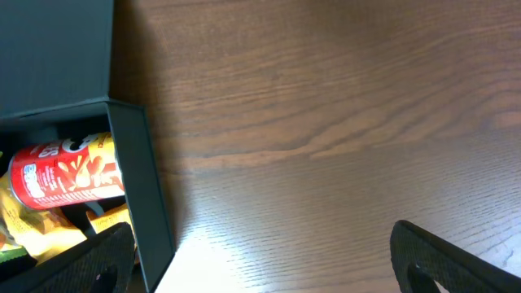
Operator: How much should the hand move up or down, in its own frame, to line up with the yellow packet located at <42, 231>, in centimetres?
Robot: 11.2 centimetres down
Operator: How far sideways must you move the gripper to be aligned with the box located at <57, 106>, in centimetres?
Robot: 16.4 centimetres to the left
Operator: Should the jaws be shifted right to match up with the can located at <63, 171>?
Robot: no
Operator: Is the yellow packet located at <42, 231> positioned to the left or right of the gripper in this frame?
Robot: left
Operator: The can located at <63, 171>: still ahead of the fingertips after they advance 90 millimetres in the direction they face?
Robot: yes
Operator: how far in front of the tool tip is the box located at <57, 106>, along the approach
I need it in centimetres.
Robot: 13.3 centimetres
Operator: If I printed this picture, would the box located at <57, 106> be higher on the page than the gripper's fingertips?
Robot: yes
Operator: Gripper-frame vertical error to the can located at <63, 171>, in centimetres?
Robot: 3.8 centimetres down
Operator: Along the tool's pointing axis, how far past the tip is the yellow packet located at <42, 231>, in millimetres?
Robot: 125 millimetres
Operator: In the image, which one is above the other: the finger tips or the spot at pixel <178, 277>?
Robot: the finger tips
